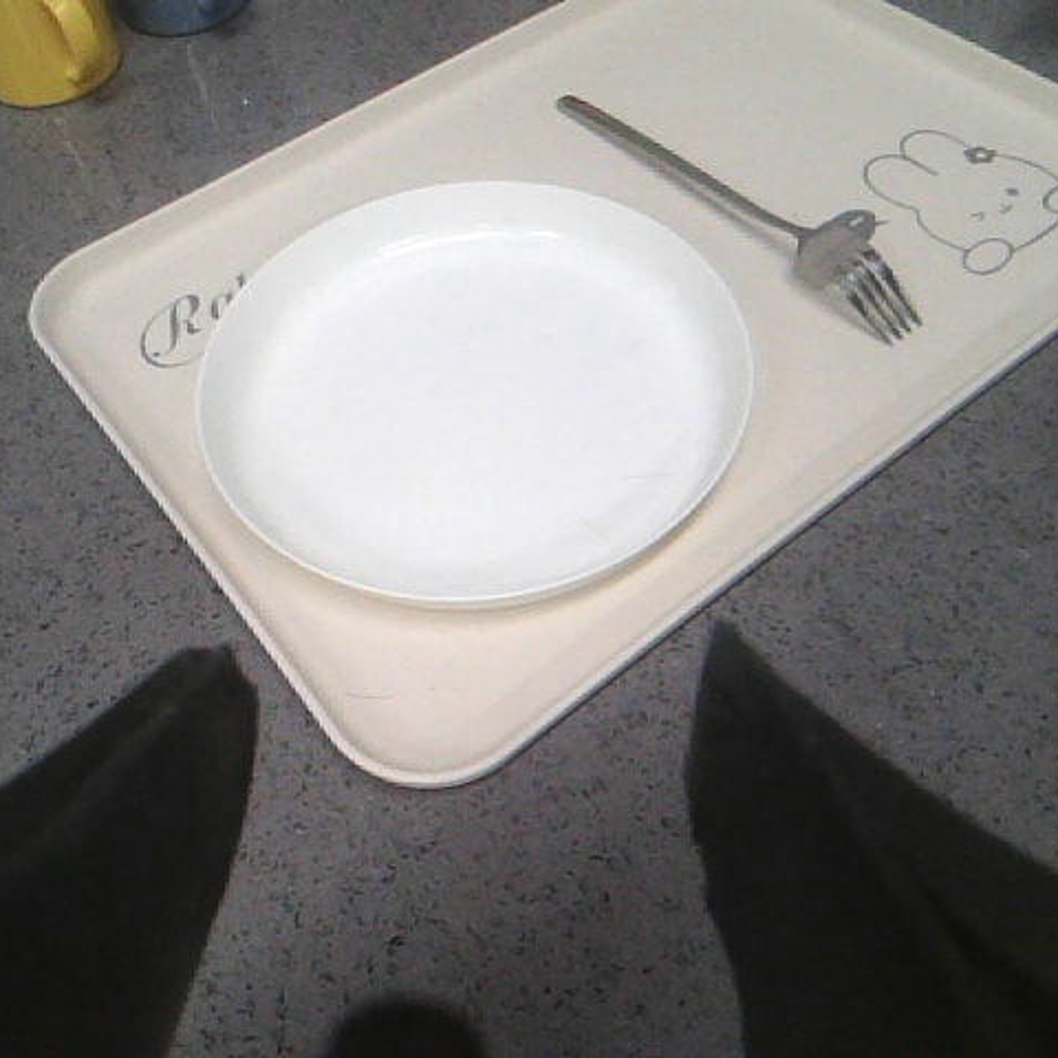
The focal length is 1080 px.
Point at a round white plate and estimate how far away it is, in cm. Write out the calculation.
Pixel: (477, 386)
Endpoints: (199, 394), (750, 394)
Apparent size = 750 - 199 = 551 px
Real size: about 18.3 cm
Depth = focal length * real size / apparent size = 1080 * 18.3 / 551 = 35.9 cm
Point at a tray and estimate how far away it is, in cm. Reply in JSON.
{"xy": [873, 109], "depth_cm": 45.5}
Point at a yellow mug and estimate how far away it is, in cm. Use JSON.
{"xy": [40, 54], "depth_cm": 48.7}
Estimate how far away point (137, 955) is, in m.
0.090
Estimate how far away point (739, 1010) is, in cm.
25.7
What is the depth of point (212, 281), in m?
0.425
